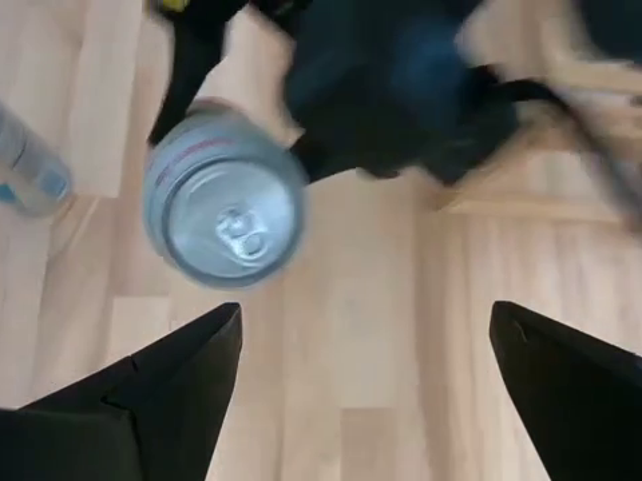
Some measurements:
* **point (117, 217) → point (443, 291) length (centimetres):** 28
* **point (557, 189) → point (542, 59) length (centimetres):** 21
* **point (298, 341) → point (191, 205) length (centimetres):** 22
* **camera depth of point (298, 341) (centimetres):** 36
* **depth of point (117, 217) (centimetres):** 35
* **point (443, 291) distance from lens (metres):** 0.39
